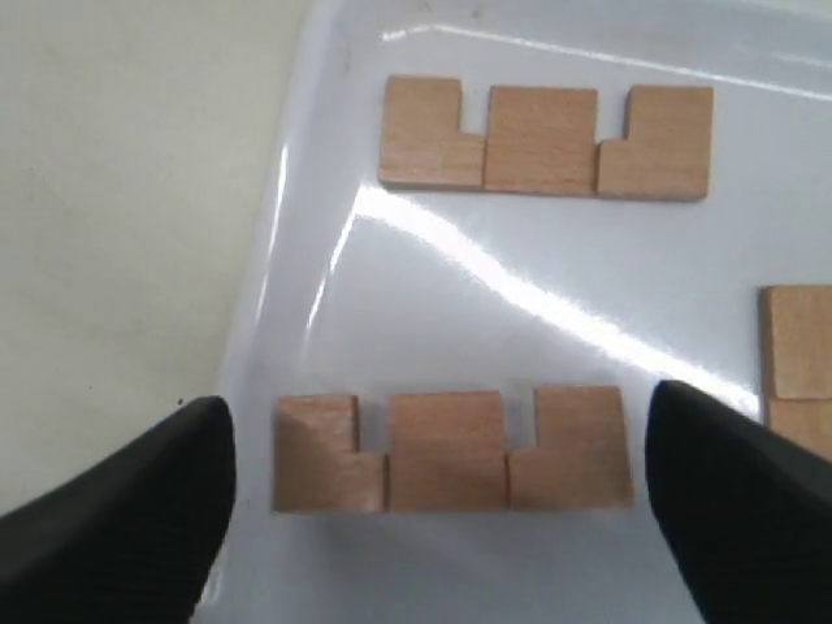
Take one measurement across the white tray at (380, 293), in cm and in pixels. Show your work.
Actual size ≈ 12.2 cm
Edge pixels: (238, 312), (755, 312)
Size in pixels = 755 - 238 = 517 px
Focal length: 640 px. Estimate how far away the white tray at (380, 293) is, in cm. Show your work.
Distance from the camera = focal length · actual size / size in pixels = 640 · 12.2 / 517 = 15.1 cm
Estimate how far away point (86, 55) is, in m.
0.169
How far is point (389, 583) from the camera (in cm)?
15.2
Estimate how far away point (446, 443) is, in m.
0.146
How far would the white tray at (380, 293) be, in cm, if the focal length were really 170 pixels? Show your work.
Distance from the camera = focal length · actual size / size in pixels = 170 · 12.2 / 517 = 4.0 cm
